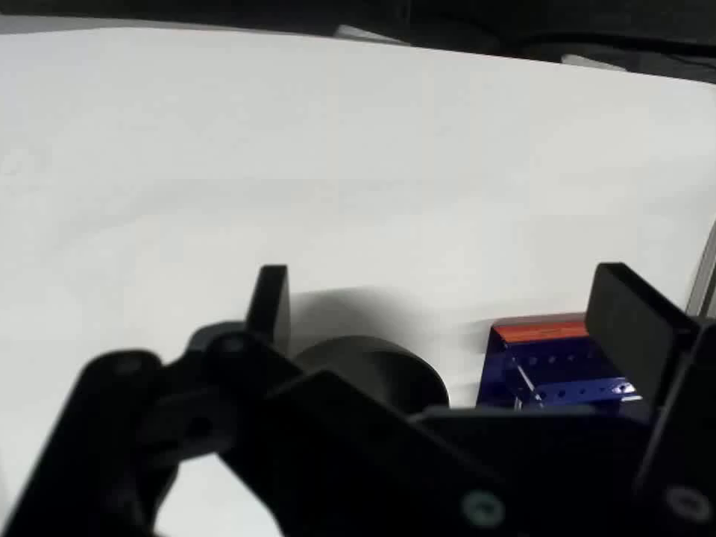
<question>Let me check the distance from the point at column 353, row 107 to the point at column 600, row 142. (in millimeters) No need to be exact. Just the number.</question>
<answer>229</answer>
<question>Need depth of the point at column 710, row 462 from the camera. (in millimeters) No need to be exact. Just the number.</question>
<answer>74</answer>
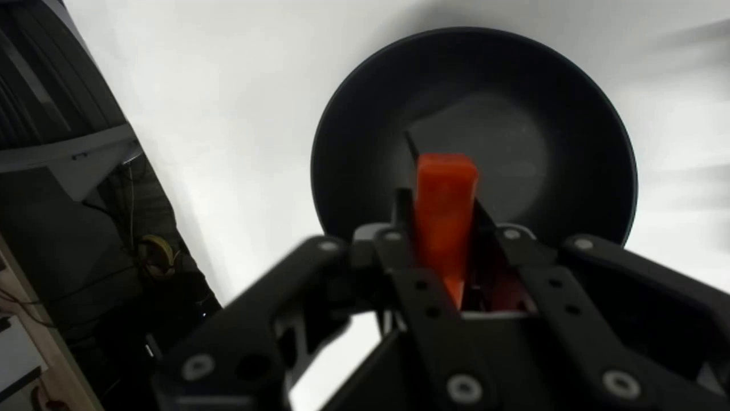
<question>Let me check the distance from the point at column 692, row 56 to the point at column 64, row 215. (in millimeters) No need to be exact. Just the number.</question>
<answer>1987</answer>
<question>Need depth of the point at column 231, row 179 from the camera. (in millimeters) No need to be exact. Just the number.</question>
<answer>433</answer>
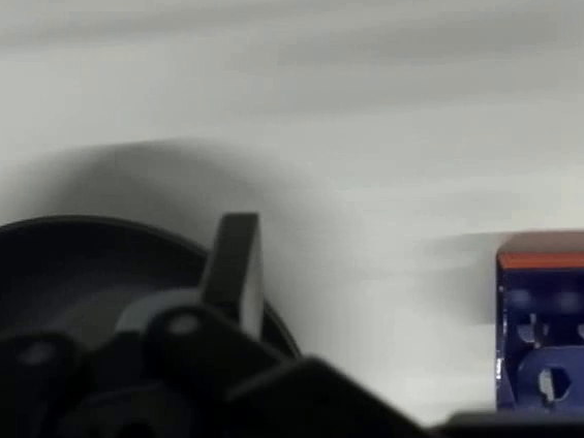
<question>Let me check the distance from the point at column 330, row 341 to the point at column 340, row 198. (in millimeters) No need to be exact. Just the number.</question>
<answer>67</answer>
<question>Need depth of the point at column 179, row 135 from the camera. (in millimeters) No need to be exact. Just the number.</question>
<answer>359</answer>
